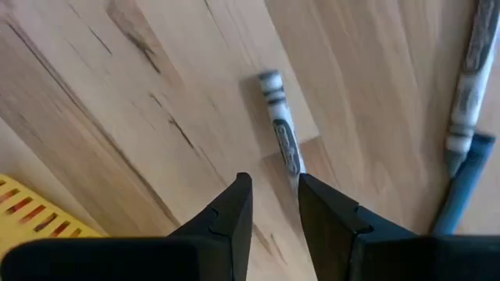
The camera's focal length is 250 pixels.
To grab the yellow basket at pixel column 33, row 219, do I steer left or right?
Left
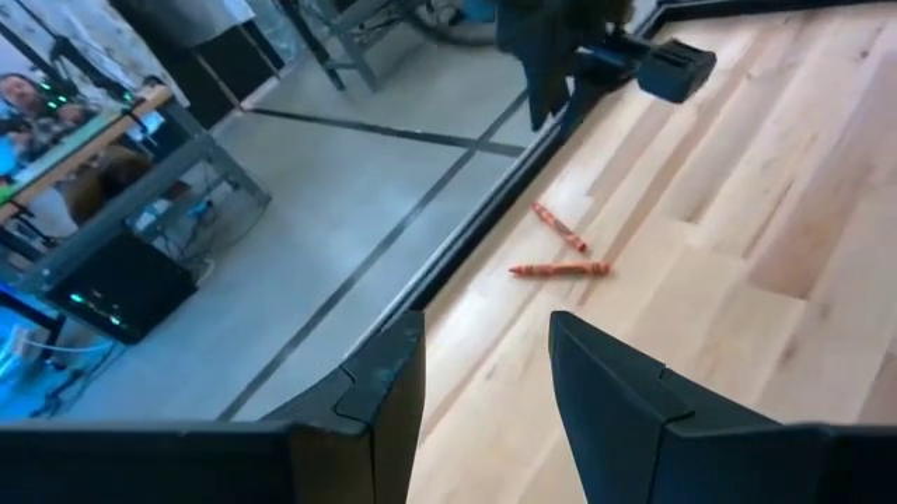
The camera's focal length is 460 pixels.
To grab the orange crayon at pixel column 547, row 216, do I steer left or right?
Right
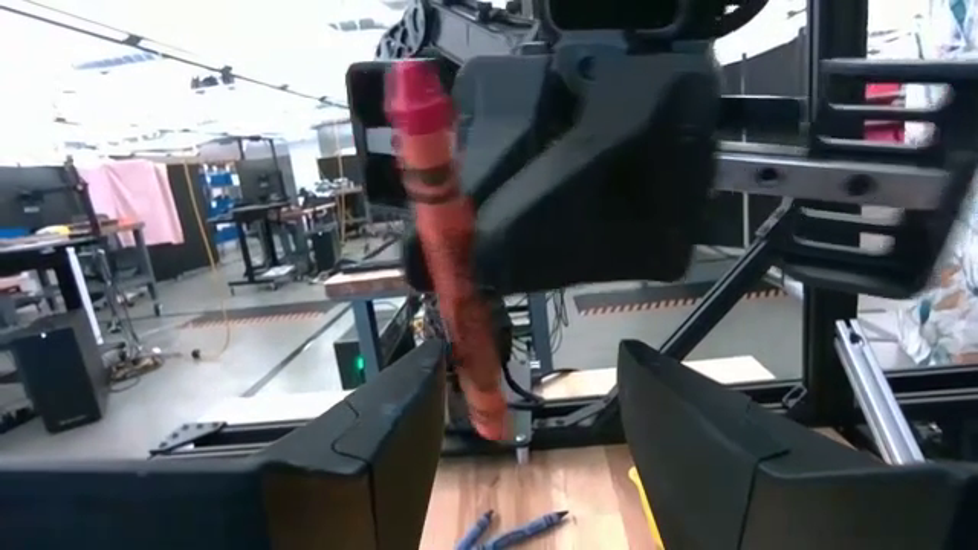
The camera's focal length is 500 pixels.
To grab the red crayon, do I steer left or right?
Left
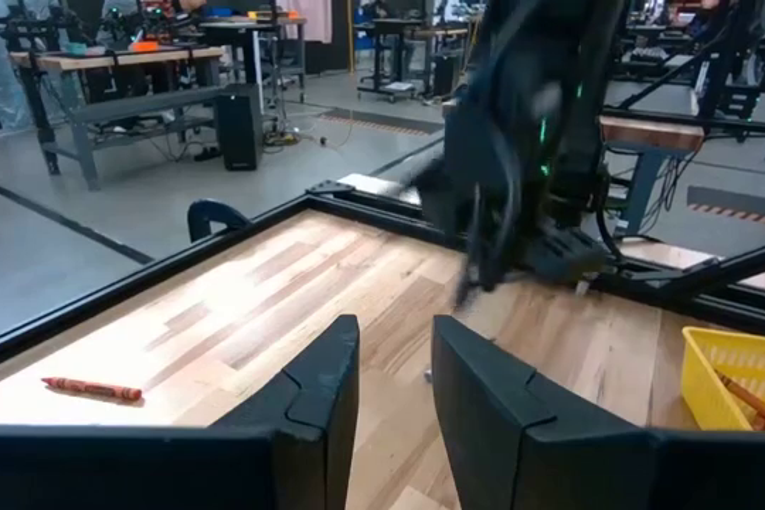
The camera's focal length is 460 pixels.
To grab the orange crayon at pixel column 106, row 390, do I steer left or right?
Left
